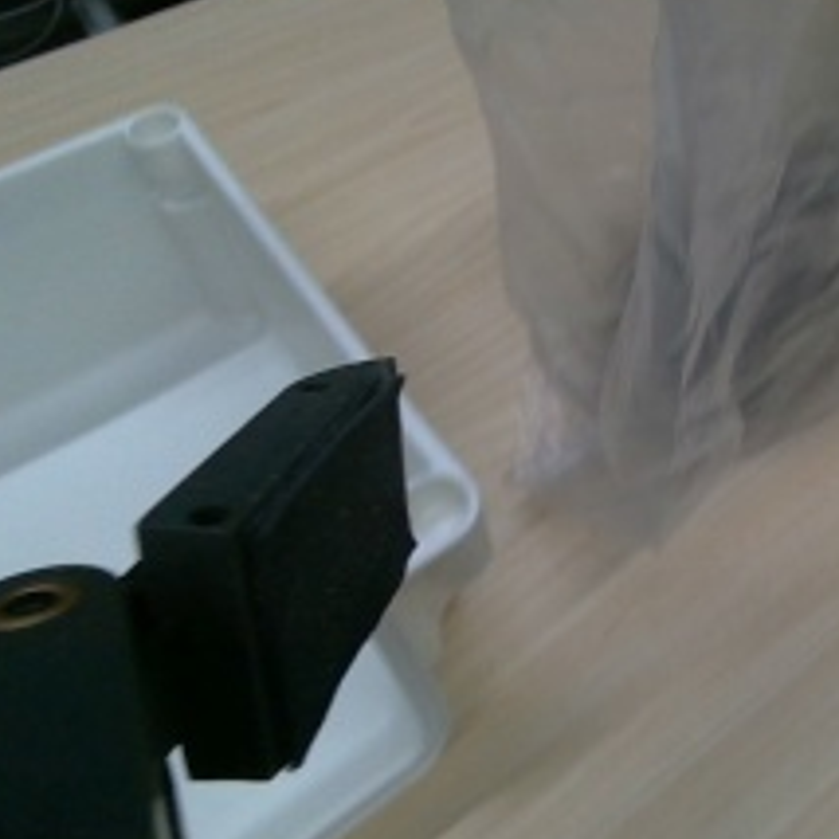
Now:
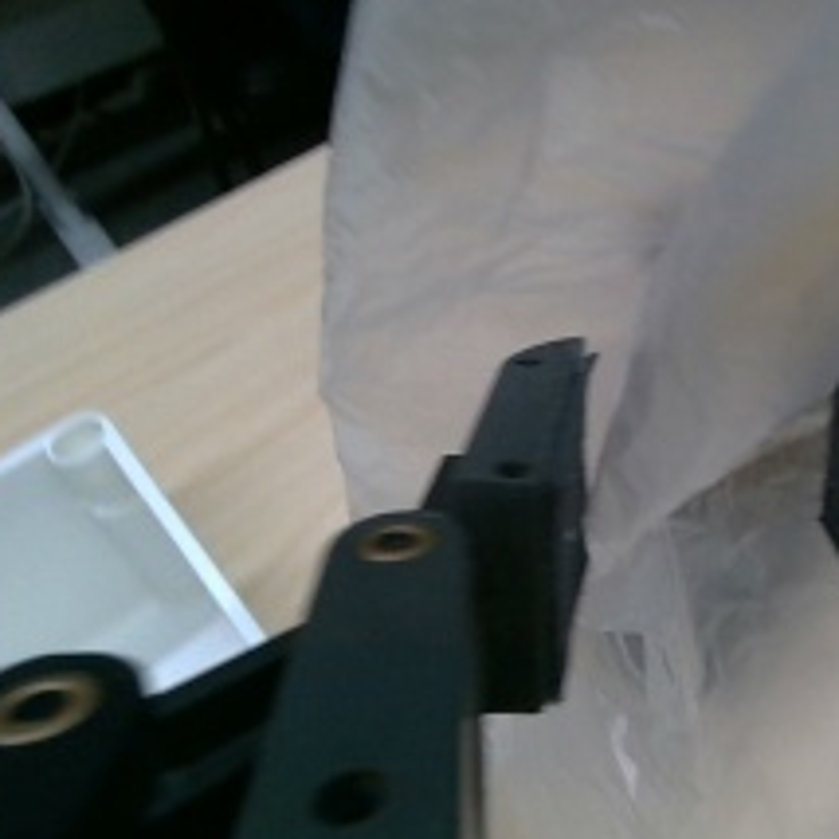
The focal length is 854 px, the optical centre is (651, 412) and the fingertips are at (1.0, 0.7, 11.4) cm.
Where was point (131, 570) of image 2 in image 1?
[188, 276]
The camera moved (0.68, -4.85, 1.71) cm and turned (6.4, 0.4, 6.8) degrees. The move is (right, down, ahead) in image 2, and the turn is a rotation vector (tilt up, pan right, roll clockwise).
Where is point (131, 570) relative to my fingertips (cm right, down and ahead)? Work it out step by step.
Match in image 1: (188, 276)
Lens distortion: small
Without the rotation = (188, 276) rotated by (-6.4, -0.4, -6.8) degrees = (177, 428)
Parallax in y = 428 - 570 = -142 px
Pixels from centre = 428 - 412 = 16 px
Depth = (focal length * move down - pixels from centre * move ahead) / parallax = (854 * (-4.85) - 16 * 1.71) / (-142) = (-4141.9 - 27.36) / (-142) = -4169.26 / (-142) = 29.4 cm
Right of the camera ≈ -18.1 cm
Down from the camera ≈ 5.5 cm
From the fingertips = (right, down, depth) - fingertips = (-18.1, 5.5, 29.4) - (1.0, 0.7, 11.4) = (-19.1, 4.8, 18.0) cm
Between the fingers? no
